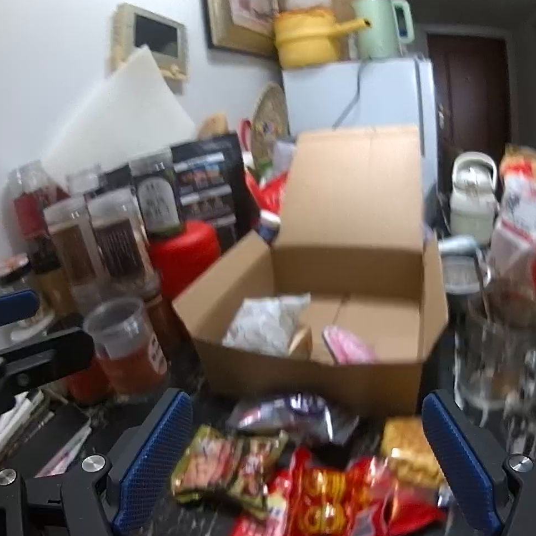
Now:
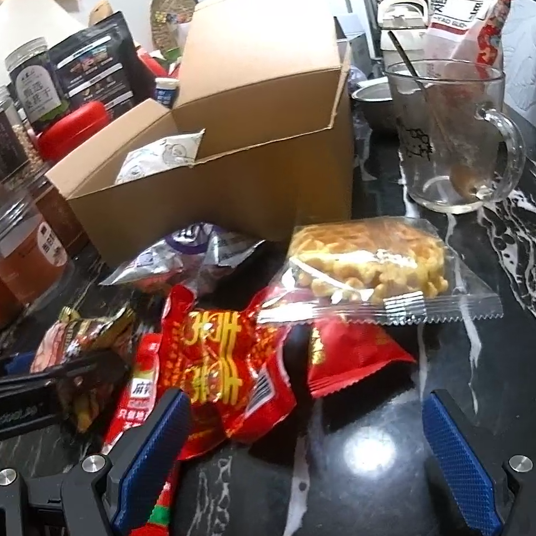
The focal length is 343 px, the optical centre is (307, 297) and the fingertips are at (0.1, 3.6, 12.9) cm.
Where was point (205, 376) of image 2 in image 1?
[324, 517]
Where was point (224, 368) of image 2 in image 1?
[336, 512]
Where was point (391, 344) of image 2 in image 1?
[436, 507]
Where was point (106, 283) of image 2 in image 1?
[230, 423]
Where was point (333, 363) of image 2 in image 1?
[403, 516]
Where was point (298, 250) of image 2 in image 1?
[392, 445]
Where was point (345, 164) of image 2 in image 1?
[421, 366]
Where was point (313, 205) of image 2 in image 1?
[395, 399]
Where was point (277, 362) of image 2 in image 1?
[380, 518]
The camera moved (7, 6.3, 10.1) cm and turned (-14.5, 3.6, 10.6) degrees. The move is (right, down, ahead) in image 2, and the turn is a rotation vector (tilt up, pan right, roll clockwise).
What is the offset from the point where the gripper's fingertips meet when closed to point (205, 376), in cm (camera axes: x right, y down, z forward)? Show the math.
In image 1: (324, 517)
Lens distortion: too large to triangulate
Depth by eye ~ 15.1 cm
Right of the camera ~ -4.7 cm
Down from the camera ~ 3.7 cm
From the fingertips = (right, down, depth) - fingertips = (-4.7, 3.7, 15.1) - (0.1, 3.6, 12.9) = (-4.8, 0.1, 2.2) cm
Would the fingertips close on that exact spot? no
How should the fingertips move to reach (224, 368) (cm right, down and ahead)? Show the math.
In image 1: (336, 512)
Lens distortion: too large to triangulate
Depth by eye ~ 15.4 cm
Right of the camera ~ -3.9 cm
Down from the camera ~ 3.3 cm
From the fingertips = (right, down, depth) - fingertips = (-3.9, 3.3, 15.4) - (0.1, 3.6, 12.9) = (-4.0, -0.3, 2.5) cm
Would the fingertips close on that exact spot? no
